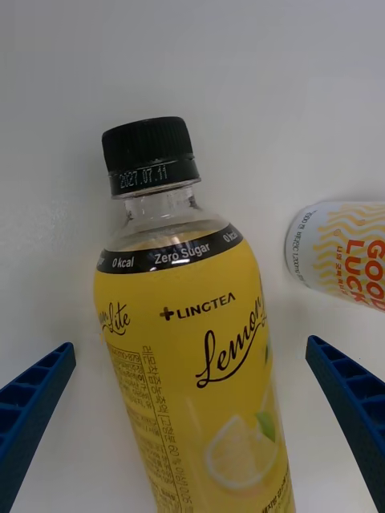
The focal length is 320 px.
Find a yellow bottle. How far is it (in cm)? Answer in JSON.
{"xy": [192, 353], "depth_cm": 9.6}
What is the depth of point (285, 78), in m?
0.166
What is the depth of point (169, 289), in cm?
9.2
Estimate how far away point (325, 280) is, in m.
0.157
